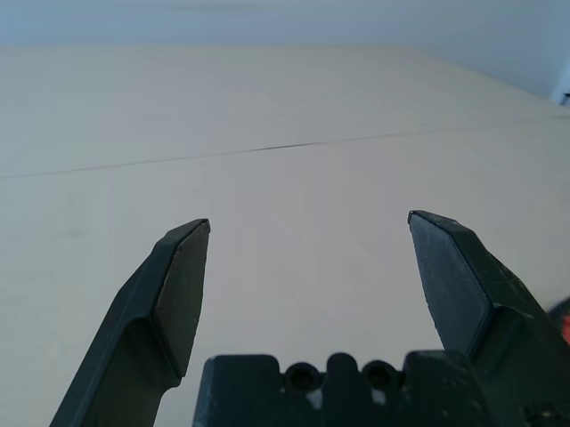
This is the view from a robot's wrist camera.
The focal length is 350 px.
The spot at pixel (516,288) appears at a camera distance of 7.9 centimeters.
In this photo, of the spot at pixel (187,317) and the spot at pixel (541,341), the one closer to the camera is the spot at pixel (541,341).
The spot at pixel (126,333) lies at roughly 7.4 centimeters from the camera.
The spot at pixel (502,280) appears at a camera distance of 8.1 centimeters.
